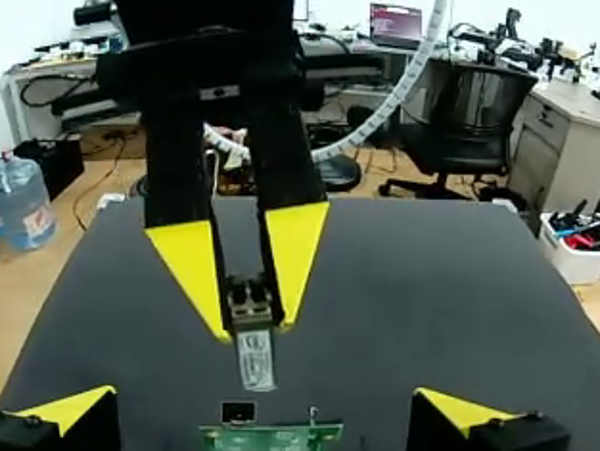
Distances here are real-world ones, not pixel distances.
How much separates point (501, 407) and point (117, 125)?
132.47 inches

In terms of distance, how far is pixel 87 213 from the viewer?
1935 mm

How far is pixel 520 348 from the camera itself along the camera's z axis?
39.0cm

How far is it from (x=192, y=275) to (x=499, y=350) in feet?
1.280

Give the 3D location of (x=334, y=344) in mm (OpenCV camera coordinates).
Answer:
(36, 119, 394)

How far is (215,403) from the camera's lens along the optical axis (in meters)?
0.328

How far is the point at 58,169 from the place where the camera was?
2.081 meters

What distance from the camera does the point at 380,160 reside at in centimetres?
254.6

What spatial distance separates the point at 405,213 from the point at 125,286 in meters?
0.409

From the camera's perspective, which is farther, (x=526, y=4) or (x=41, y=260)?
(x=526, y=4)

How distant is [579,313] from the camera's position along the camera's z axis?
1.427 feet

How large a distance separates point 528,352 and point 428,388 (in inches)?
5.51

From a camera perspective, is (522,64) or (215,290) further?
(522,64)

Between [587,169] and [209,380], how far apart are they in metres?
1.982

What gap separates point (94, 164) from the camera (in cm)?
244.5

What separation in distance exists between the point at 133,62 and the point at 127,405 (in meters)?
0.299

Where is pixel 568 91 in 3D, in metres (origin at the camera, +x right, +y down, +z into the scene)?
(1.605, -0.806, 1.914)

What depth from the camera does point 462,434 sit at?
74mm

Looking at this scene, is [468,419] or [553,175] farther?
[553,175]

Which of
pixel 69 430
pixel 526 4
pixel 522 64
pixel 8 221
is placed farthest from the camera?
pixel 526 4

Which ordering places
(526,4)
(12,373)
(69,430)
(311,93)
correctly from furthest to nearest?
1. (526,4)
2. (12,373)
3. (311,93)
4. (69,430)

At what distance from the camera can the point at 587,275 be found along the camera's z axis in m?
1.575

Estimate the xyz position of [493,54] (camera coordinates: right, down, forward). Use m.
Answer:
(0.981, -0.855, 1.728)
